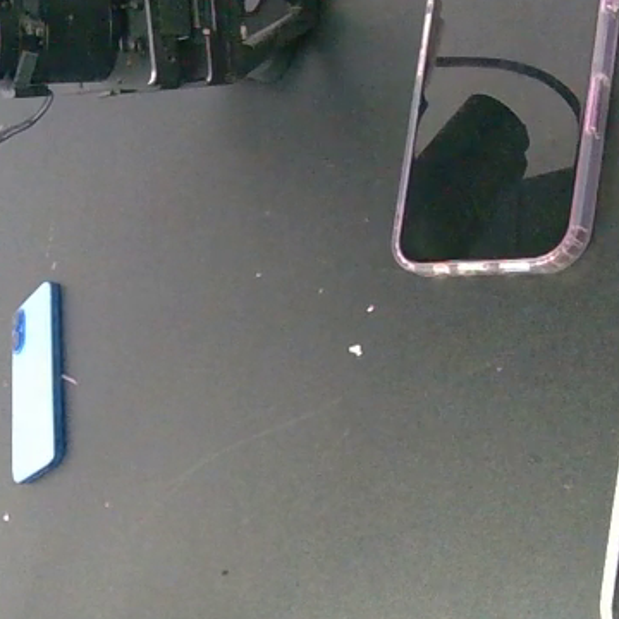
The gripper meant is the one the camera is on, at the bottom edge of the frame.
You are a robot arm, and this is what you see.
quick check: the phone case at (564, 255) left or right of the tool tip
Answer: right
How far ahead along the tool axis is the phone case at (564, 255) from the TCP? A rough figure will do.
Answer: 14 centimetres
